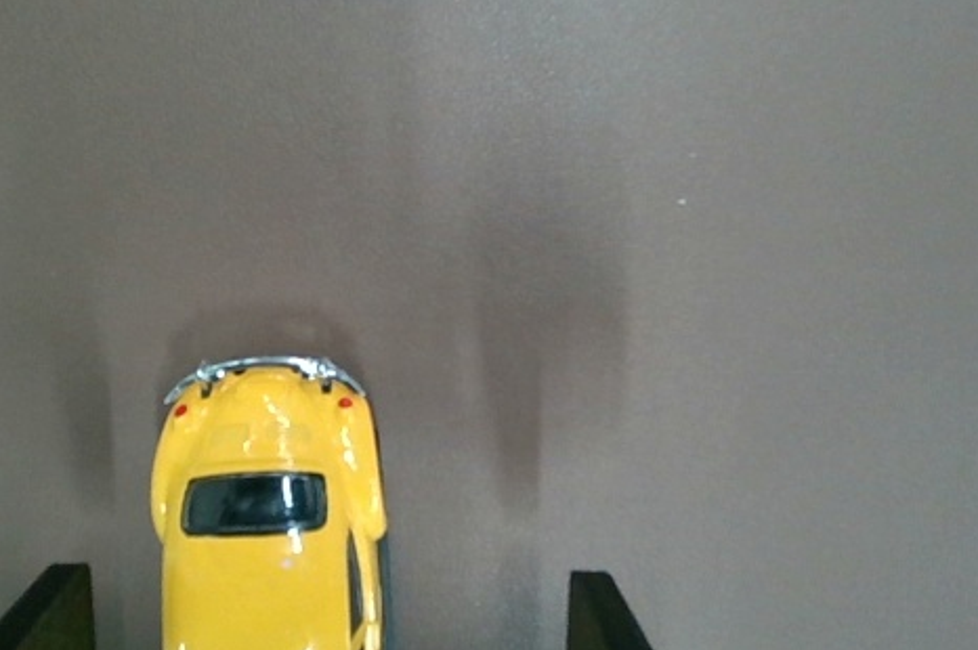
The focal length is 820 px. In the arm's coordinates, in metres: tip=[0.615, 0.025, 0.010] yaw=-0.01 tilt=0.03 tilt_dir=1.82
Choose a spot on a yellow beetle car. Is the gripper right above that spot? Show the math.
Yellow beetle car: at (269, 596)
Where the gripper would land: (337, 587)
Gap right in the image: about -0.011 m
Gap up in the image: about 0.005 m
Image right, in the arm's axes = (cos(yaw), sin(yaw)) = (cos(-0.01), sin(-0.01)) = (1.000, -0.010)
Image up, in the arm's axes = (-sin(yaw), cos(yaw)) = (0.010, 1.000)
Move = gap right * image right + gap up * image up = -0.011 * (1.000, -0.010) + 0.005 * (0.010, 1.000) = (-0.011, 0.005) m
New position = tip + move = (0.615, 0.025) + (-0.011, 0.005) = (0.604, 0.030) m
Length of the move = sqrt((-0.011)^2 + 0.005^2) = 0.012 m
Lined up (within 0.02 m)? 0.012 < 0.02, so yes
